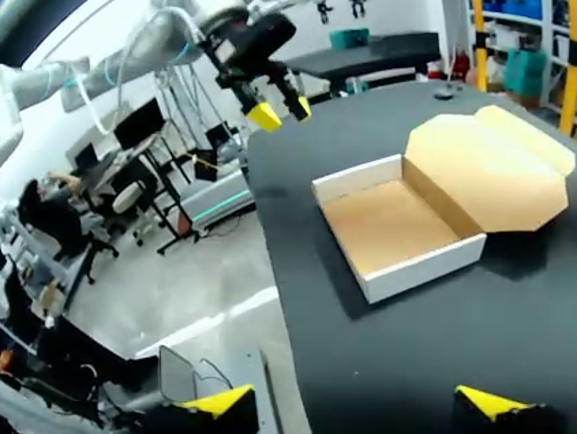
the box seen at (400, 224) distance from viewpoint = 0.35 meters.
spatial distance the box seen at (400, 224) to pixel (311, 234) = 0.12 meters.
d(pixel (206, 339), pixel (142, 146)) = 1.18 meters.
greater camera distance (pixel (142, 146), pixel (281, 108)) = Pixel (281, 108).
